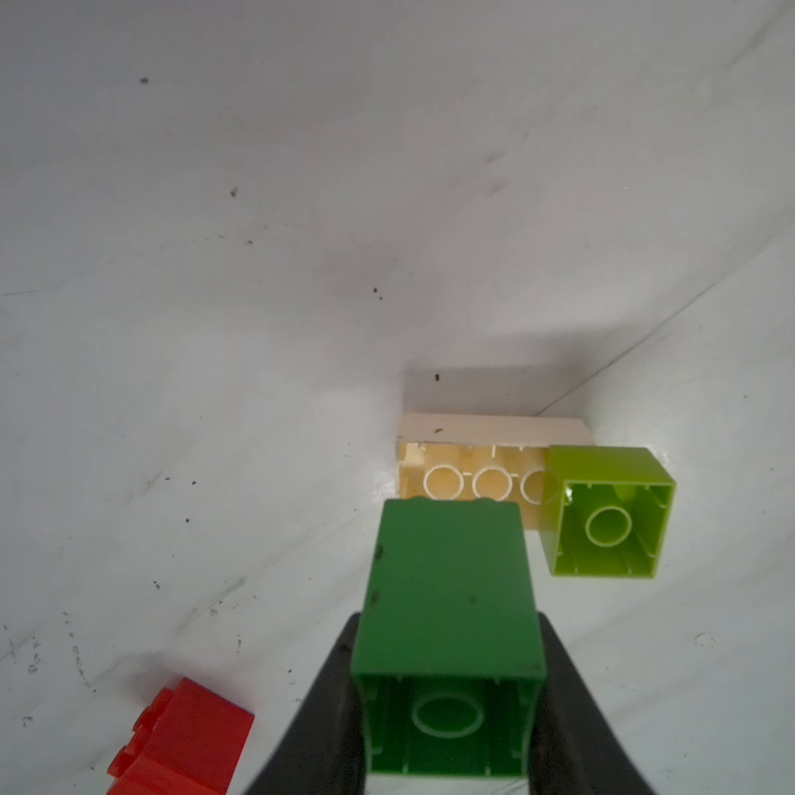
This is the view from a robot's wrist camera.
How far ahead, along the approach direction, is the red lego brick seen at column 180, row 757 from the gripper fingers in m? Number only. -> 0.037
Is the red lego brick seen at column 180, row 757 left or right of the gripper, and by how much in m? -> left by 0.111
Give the straight-line distance between the lime green brick seen at column 609, row 487 and the tool tip. In m, please. Number only. -> 0.062
